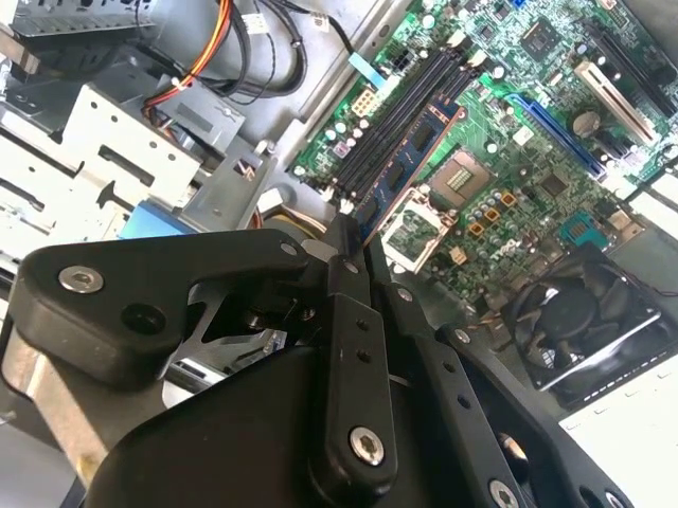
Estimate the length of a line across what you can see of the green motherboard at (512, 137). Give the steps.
Physical size ≈ 25.2 cm
Edge pixels: (386, 43), (638, 232)
Size in pixels = √((638 - 386)² + (232 - 43)²) = 315 px
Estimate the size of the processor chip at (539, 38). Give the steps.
Physical size ≈ 2.4 cm
Edge pixels: (529, 28), (552, 51)
Size in pixels = √((552 - 529)² + (51 - 28)²) = 33 px
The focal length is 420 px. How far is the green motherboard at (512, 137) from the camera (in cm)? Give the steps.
Depth = focal length × physical size / size in pixels = 420 × 25.2 / 315 = 33.6 cm
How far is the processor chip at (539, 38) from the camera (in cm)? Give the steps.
Depth = focal length × physical size / size in pixels = 420 × 2.4 / 33 = 30.5 cm
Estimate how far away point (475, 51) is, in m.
0.296
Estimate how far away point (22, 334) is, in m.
0.066
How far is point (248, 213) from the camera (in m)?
0.261
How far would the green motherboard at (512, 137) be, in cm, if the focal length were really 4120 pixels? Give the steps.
Depth = focal length × physical size / size in pixels = 4120 × 25.2 / 315 = 329.6 cm
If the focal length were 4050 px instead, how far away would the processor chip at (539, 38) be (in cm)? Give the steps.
Depth = focal length × physical size / size in pixels = 4050 × 2.4 / 33 = 294.5 cm
